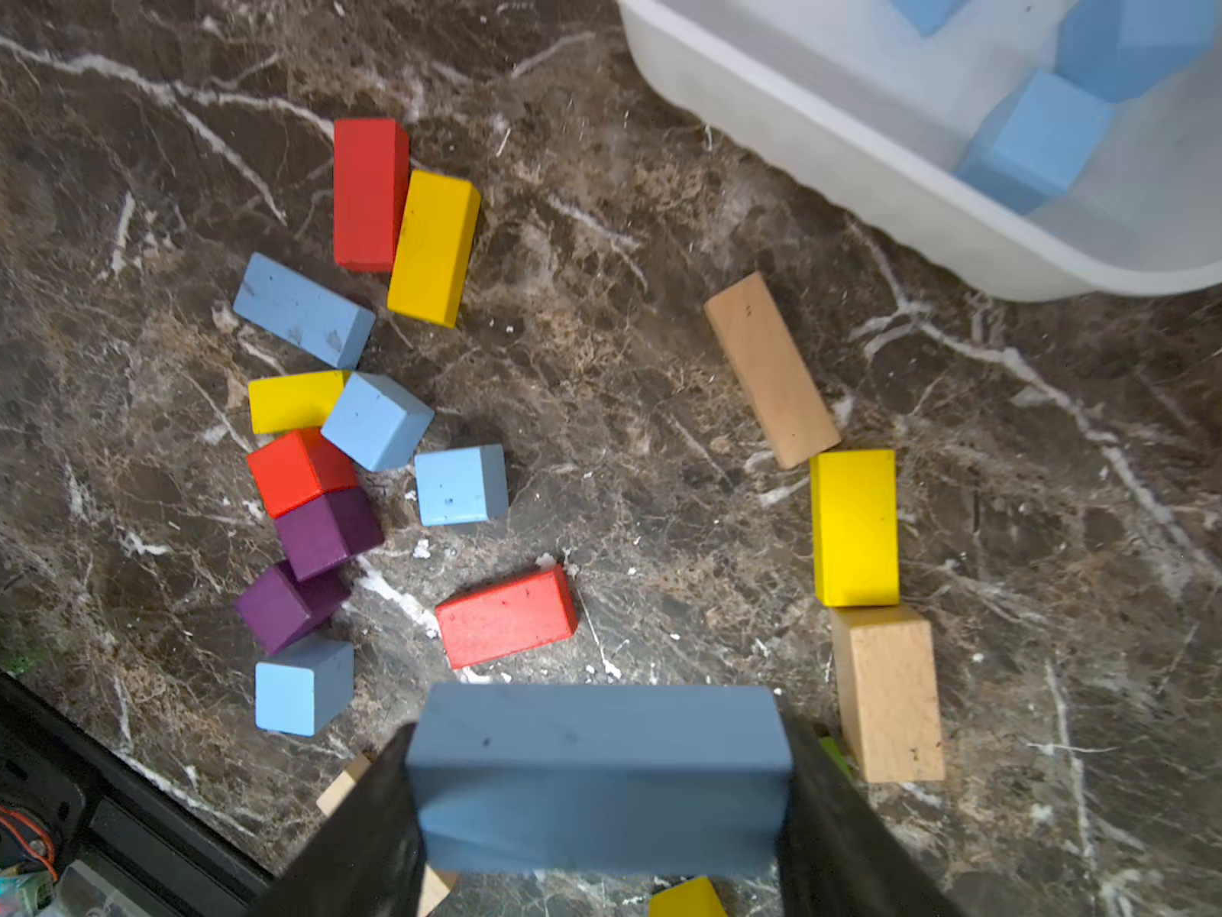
### How wide is the red bar located at 370,141, so I know how far to open the claw?
[1] 0.03 m
[2] 0.06 m
1

### Looking at the picture, what's the actual width of the yellow block located at 442,205?
[1] 0.06 m
[2] 0.10 m
[3] 0.03 m
[4] 0.17 m
3

### How long is the blue block located at 595,778?
[1] 0.11 m
[2] 0.06 m
[3] 0.02 m
[4] 0.03 m
2

### How much distance separates the camera from the yellow block located at 442,205?
[1] 0.12 m
[2] 0.43 m
[3] 0.06 m
[4] 0.23 m
4

### Where along the depth axis is the red bar located at 370,141, counting from the camera?
[1] 0.23 m
[2] 0.11 m
[3] 0.05 m
[4] 0.02 m
1

### What's the camera depth reading for the blue block located at 595,778?
[1] 0.15 m
[2] 0.08 m
2

